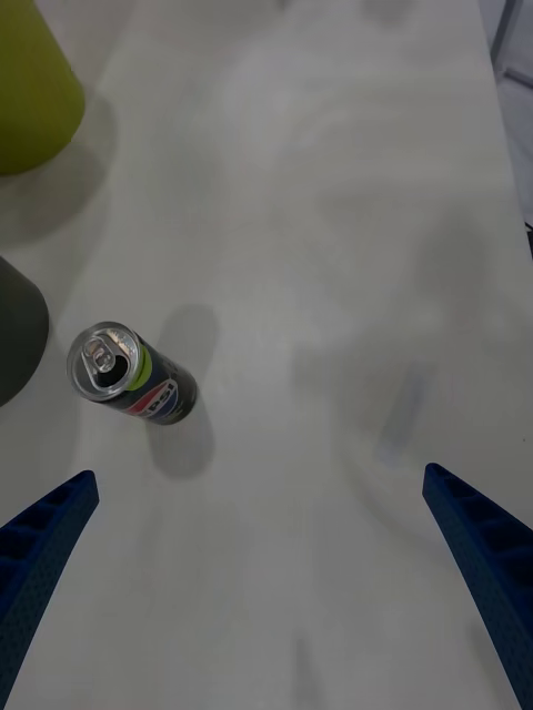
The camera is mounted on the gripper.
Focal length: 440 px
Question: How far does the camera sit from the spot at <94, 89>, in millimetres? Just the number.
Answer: 501

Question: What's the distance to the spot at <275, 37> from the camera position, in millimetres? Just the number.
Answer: 465

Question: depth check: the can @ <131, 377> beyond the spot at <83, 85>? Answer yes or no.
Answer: No.

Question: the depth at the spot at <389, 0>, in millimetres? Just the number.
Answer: 448

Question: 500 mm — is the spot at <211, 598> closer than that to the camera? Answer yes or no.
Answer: Yes.

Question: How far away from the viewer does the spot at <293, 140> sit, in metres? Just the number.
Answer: 0.420

